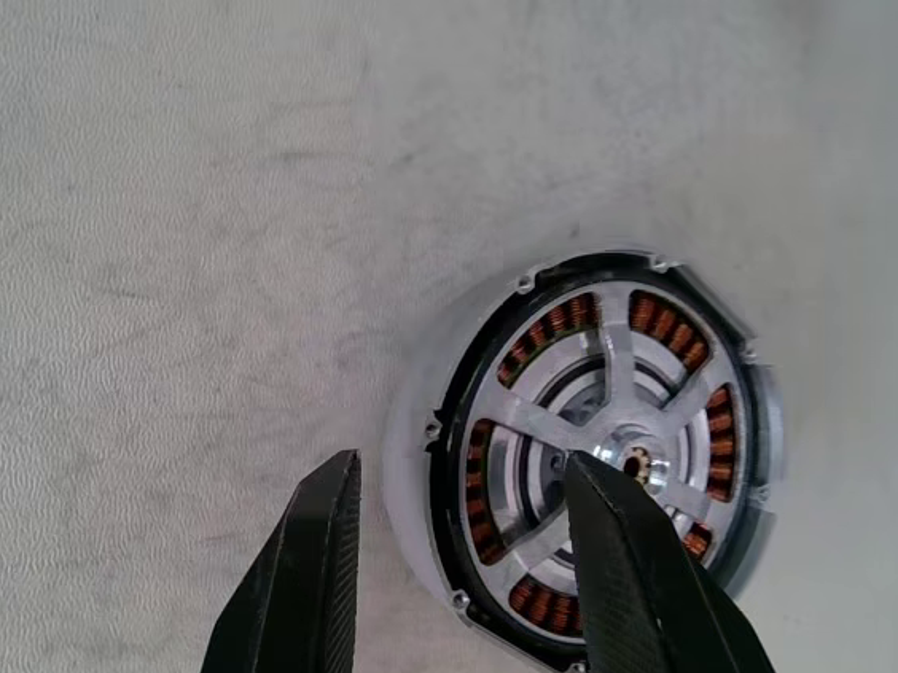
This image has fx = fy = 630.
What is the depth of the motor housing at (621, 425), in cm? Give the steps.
Physical size: about 9.6 cm
Opposite edges: (404, 556), (752, 347)
Size in pixels = sqrt((752 - 404)^2 + (556 - 347)^2) = 406 px
Depth = focal length * physical size / size in pixels = 630 * 9.6 / 406 = 14.9 cm
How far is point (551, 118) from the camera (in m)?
0.170
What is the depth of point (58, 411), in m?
0.130
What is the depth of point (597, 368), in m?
0.135
